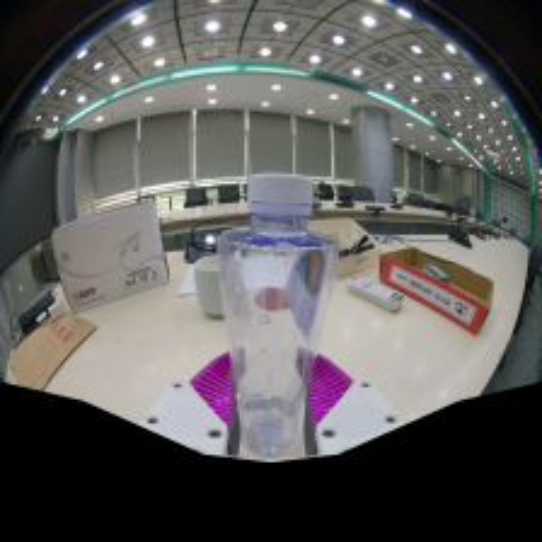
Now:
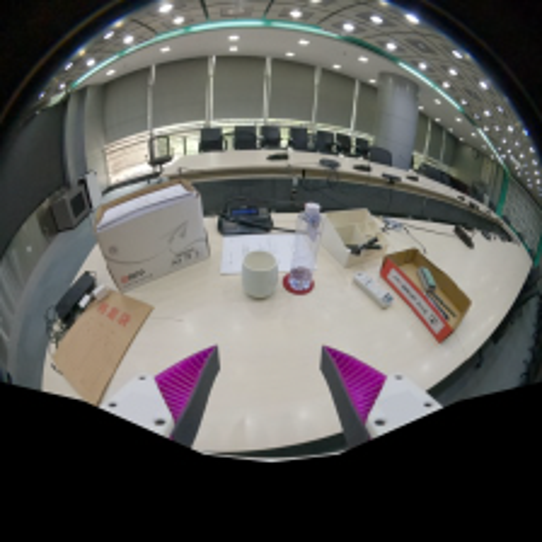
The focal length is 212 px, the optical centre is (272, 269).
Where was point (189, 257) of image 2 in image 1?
[146, 279]
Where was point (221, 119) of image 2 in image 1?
[205, 179]
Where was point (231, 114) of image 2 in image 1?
[214, 174]
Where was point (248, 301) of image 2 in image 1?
[205, 320]
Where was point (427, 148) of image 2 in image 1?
[407, 181]
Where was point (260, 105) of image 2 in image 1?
[241, 162]
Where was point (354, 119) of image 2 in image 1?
[333, 167]
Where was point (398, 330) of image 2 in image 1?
[420, 332]
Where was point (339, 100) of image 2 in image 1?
[317, 148]
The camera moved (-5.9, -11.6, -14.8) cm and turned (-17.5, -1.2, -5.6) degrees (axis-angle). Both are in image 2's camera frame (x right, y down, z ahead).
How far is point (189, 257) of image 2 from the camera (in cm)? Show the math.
In image 1: (146, 279)
Lens distortion: too large to triangulate
Estimated depth ≈ 61.3 cm
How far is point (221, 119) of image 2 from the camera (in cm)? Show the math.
In image 1: (205, 179)
Lens distortion: too large to triangulate
Estimated depth ≈ 390.2 cm
